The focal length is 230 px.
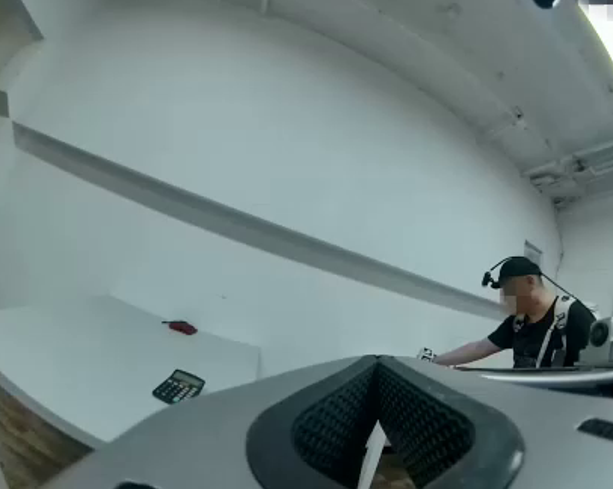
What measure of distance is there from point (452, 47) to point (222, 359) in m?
2.13

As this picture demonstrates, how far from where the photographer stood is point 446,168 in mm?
1332

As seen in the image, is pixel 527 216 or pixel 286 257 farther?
pixel 527 216

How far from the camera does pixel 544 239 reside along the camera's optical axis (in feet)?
4.83

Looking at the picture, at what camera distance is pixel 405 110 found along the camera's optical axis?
132.5 cm

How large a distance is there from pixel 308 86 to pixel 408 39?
72.6cm

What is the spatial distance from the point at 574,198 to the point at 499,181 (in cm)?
120.1

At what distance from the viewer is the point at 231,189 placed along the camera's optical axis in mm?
1110

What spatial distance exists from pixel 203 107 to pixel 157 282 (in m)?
0.93

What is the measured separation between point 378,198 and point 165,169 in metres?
1.11

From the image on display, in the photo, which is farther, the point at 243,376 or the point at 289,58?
the point at 289,58

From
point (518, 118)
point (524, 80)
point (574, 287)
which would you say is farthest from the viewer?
point (574, 287)

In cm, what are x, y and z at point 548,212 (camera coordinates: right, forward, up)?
(250.2, 153.0, 37.2)

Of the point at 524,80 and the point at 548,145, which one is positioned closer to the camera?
the point at 524,80

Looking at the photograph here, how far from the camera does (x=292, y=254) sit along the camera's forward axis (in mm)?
1211

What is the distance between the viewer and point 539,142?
1.13 metres

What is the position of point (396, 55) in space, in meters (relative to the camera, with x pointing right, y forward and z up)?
(0.532, 1.214, 1.316)

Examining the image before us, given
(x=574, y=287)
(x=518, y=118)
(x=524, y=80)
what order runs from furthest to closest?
(x=574, y=287) → (x=518, y=118) → (x=524, y=80)

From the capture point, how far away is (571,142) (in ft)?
3.05

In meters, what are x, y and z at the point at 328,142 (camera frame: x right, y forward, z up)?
(0.103, 1.210, 0.566)

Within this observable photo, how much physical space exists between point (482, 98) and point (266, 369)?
2254 mm

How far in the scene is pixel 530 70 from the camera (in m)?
0.76

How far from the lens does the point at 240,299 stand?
3.882ft
